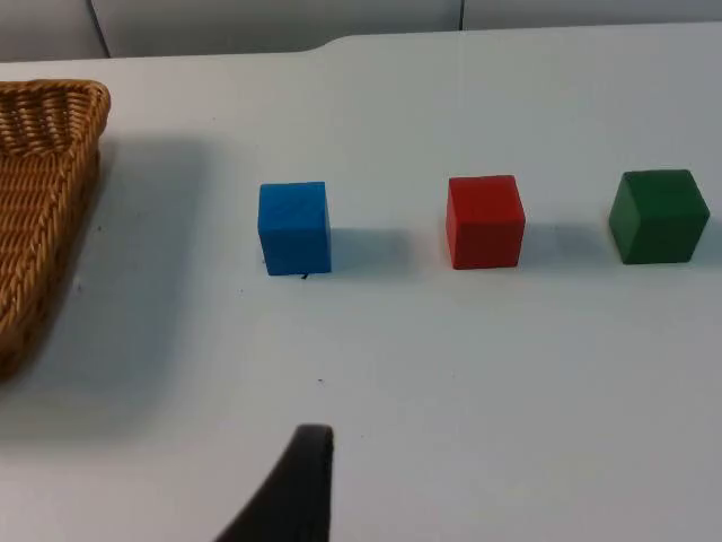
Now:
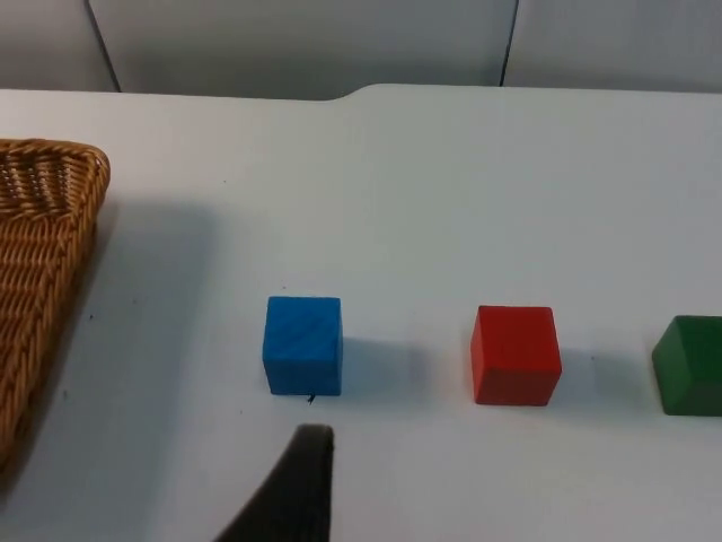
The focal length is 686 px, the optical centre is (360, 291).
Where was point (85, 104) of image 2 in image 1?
[81, 69]
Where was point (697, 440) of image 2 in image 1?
[654, 281]
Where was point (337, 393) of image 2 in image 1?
[328, 270]
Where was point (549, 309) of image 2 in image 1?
[512, 177]
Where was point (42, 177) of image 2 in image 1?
[48, 115]
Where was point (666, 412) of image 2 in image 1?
[624, 262]
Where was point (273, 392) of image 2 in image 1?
[270, 273]
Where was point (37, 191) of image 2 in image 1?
[44, 129]
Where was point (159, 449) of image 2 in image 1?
[170, 324]
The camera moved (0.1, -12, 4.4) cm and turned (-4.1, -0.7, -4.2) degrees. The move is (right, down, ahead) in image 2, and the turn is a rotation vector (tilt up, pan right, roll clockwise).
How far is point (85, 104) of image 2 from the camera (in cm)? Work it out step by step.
Match in image 1: (81, 69)
Lens distortion: small
Corrected for the turn = (81, 69) rotated by (4.1, 0.7, 4.2) degrees = (102, -6)
Disparity in y = -6 - 104 = -110 px
Pixels from centre = -6 - 291 = -297 px
Depth = (focal length × move down - pixels from centre × move ahead) / disparity = (686 × (-12) - (-297) × 4.4) / (-110) = (-8232 - (-1306.8)) / (-110) = -6925.2 / (-110) = 63.0 cm
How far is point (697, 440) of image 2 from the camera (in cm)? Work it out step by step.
Match in image 1: (654, 281)
Lens distortion: small
Corrected for the turn = (654, 281) rotated by (4.1, 0.7, 4.2) degrees = (666, 254)
Disparity in y = 254 - 440 = -186 px
Pixels from centre = 254 - 291 = -37 px
Depth = (focal length × move down - pixels from centre × move ahead) / disparity = (686 × (-12) - (-37) × 4.4) / (-186) = (-8232 - (-162.8)) / (-186) = -8069.2 / (-186) = 43.4 cm
